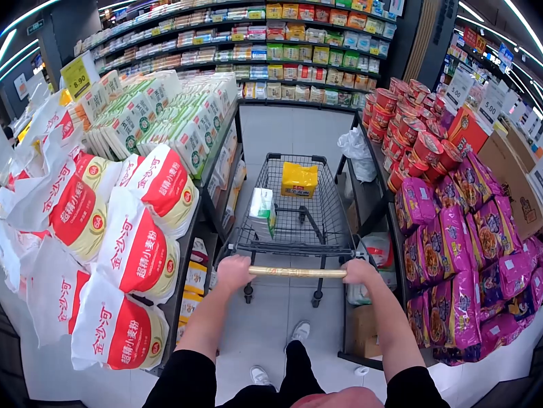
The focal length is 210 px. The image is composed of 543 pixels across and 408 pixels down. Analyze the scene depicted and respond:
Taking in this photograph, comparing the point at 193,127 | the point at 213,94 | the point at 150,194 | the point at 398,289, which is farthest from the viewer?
the point at 213,94

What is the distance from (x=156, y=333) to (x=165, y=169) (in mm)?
539

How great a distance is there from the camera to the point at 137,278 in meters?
0.449

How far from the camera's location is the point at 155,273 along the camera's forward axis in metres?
0.506

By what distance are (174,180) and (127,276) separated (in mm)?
355

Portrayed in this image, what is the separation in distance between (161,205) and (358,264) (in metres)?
0.640

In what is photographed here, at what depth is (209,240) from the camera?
1.153 m

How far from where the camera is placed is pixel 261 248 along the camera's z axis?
923 mm

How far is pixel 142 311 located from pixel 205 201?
2.003 feet

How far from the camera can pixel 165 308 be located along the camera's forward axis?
591 mm

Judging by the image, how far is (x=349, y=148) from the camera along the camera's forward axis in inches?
51.71

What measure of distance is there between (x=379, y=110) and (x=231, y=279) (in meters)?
1.059

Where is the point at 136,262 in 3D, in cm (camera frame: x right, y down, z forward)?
(-37.2, 16.0, 46.7)

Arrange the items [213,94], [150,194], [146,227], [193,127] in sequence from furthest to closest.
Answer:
1. [213,94]
2. [193,127]
3. [150,194]
4. [146,227]

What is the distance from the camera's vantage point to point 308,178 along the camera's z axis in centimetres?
119.9

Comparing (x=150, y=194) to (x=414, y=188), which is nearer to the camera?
(x=150, y=194)

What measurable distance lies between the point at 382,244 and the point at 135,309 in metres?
1.148

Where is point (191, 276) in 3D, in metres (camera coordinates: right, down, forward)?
(-0.396, 0.359, 0.932)

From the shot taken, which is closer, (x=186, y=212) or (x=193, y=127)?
(x=186, y=212)

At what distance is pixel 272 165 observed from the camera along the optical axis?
51.07 inches

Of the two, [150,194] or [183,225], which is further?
[183,225]

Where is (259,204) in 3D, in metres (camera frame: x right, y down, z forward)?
(-0.055, 0.001, 0.915)

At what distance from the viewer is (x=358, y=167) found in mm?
1373
